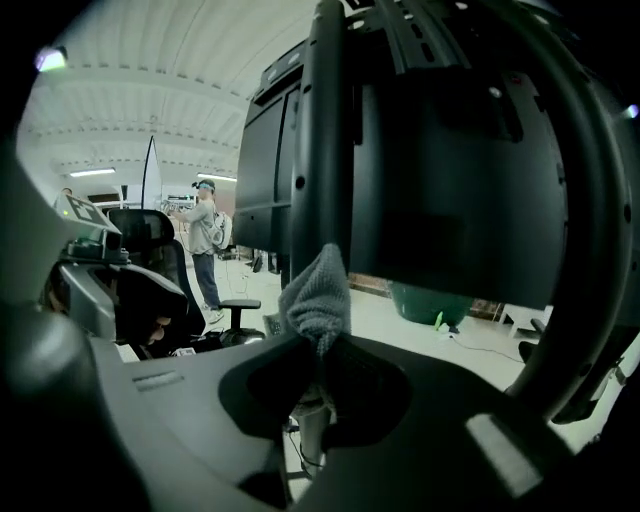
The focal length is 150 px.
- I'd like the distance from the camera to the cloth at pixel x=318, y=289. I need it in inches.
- 4.0 in
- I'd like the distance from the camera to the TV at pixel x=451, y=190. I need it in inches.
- 4.7 in
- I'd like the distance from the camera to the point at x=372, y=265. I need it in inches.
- 7.1 in
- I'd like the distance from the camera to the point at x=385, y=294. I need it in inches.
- 95.8 in
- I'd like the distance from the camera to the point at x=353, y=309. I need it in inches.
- 81.8 in
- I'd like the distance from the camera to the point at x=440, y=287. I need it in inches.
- 5.4 in
